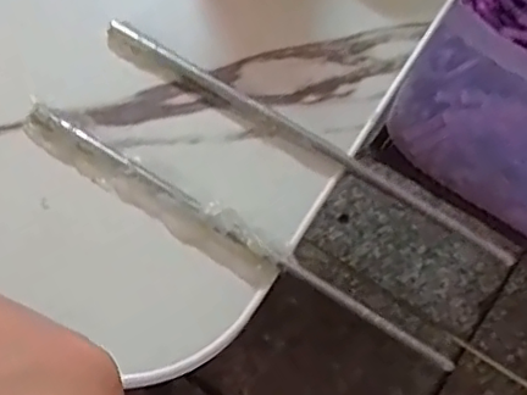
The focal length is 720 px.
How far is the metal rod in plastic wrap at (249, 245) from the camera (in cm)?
27.0
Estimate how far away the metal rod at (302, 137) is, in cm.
28.7
